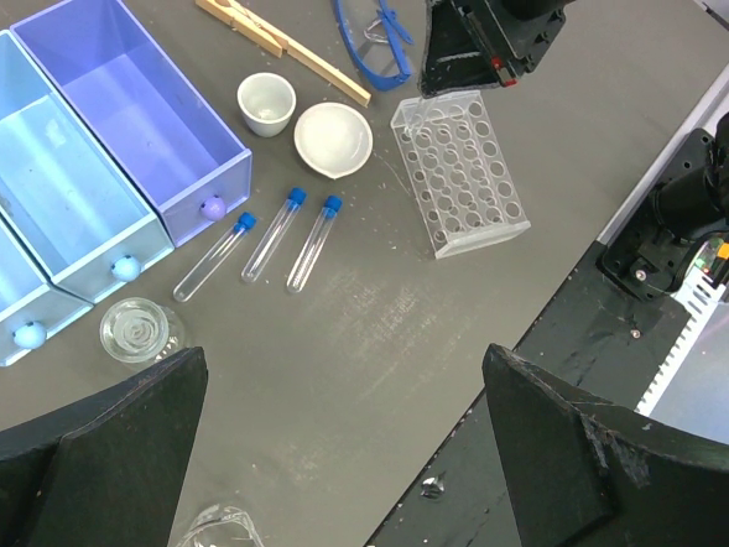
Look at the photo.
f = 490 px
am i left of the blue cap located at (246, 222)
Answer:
No
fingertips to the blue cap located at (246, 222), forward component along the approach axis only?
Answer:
21.2 cm
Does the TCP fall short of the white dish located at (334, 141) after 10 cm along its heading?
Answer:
Yes
